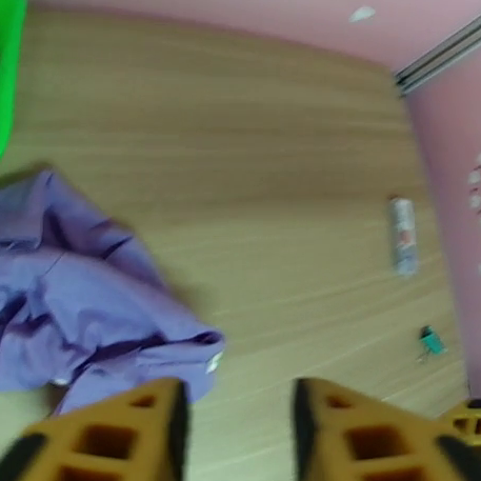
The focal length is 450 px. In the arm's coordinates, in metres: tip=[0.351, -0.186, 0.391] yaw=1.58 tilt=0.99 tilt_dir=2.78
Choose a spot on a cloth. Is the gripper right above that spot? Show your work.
Cloth: at (43, 294)
Going straight down, the gripper lands at: (56, 357)
Gap right in the image: about -0.016 m
Gap up in the image: about 0.057 m
Image right, in the arm's axes = (cos(yaw), sin(yaw)) = (cos(1.58), sin(1.58)) = (-0.009, 1.000)
Image up, in the arm's axes = (-sin(yaw), cos(yaw)) = (-1.000, -0.009)
Move = gap right * image right + gap up * image up = -0.016 * (-0.009, 1.000) + 0.057 * (-1.000, -0.009) = (-0.057, -0.017) m
New position = tip + move = (0.351, -0.186) + (-0.057, -0.017) = (0.294, -0.203) m
Length of the move = sqrt((-0.057)^2 + (-0.017)^2) = 0.059 m
Lined up (within 0.02 m)? 0.059 >= 0.02, so no
